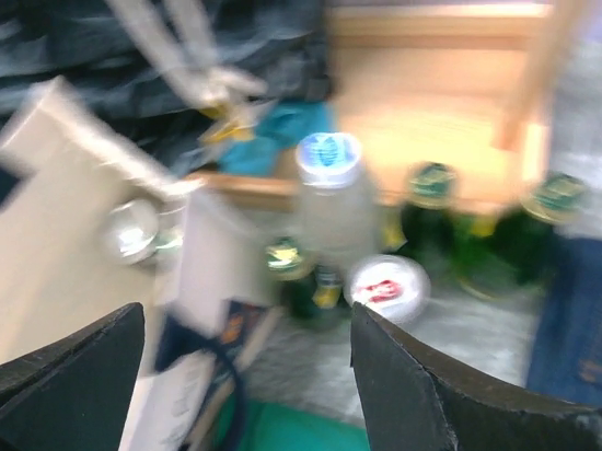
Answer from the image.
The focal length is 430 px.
Between the bag @ x=9, y=278 and the image centre, which has the smaller pixel x-coordinate, the object or the centre?
(a) the centre
(b) the object

(b) the object

A stop to keep the green beverage bottle @ x=504, y=257 from being shoved away by the gripper should go on which side of the green beverage bottle @ x=504, y=257, left or right, in the camera's view?
(a) left
(b) right

(b) right

